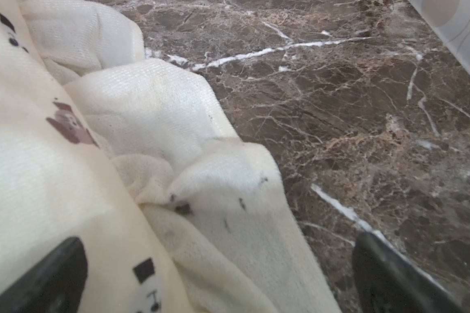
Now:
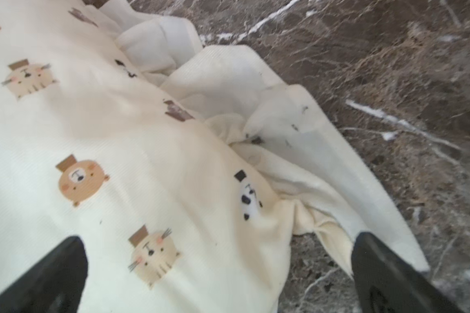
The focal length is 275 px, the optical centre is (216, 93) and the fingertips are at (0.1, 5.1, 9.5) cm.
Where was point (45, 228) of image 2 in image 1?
out of view
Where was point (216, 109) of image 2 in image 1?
[136, 144]
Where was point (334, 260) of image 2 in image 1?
out of view
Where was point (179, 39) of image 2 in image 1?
[118, 40]
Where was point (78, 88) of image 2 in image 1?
out of view
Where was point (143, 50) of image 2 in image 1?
[60, 31]
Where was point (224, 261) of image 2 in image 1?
out of view
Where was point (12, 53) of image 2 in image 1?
out of view
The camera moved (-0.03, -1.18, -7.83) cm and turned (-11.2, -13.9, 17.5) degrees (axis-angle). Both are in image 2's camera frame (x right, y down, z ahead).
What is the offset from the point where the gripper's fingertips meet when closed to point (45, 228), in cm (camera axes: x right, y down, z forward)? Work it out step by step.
Match in image 1: out of view, so can't triangulate
Depth ≈ 16.3 cm
Right of the camera ≈ -10.2 cm
Down from the camera ≈ 7.5 cm
Offset = (right, down, depth) - fingertips = (-10.2, 7.5, 16.3) - (0.1, 5.1, 9.5) = (-10.3, 2.4, 6.8) cm
If I closed now, would that point be between the fingertips? no
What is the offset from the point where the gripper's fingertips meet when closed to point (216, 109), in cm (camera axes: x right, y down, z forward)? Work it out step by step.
Match in image 1: (136, 144)
Lens distortion: small
Without the rotation = (136, 144) rotated by (11.2, 13.9, -17.5) degrees = (215, 100)
Shift in y = 100 - 109 = -9 px, too small to triangulate
Depth ≈ 27.8 cm
Right of the camera = (x - centre x) * depth / focal length = (216 - 216) * 27.8 / 275 = 0.0 cm
Down from the camera = (y - centre y) * depth / focal length = (109 - 93) * 27.8 / 275 = 1.6 cm
Offset = (right, down, depth) - fingertips = (0.0, 1.6, 27.8) - (0.1, 5.1, 9.5) = (-0.1, -3.5, 18.3) cm
If I closed now, would that point be between the fingertips? no
